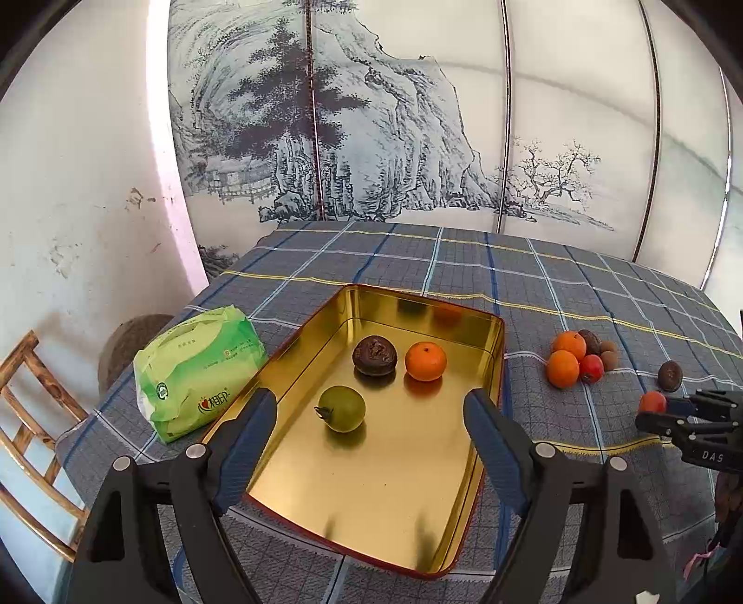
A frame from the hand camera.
the green packet vs the dark round fruit located at (375, 355) farther	the dark round fruit
the dark round fruit located at (375, 355) - width	4.2 centimeters
breadth of the green tomato	3.8 centimeters
estimated depth of the green tomato	20.5 centimeters
line length the dark round fruit located at (375, 355) to the green tomato located at (342, 407)	6.9 centimeters
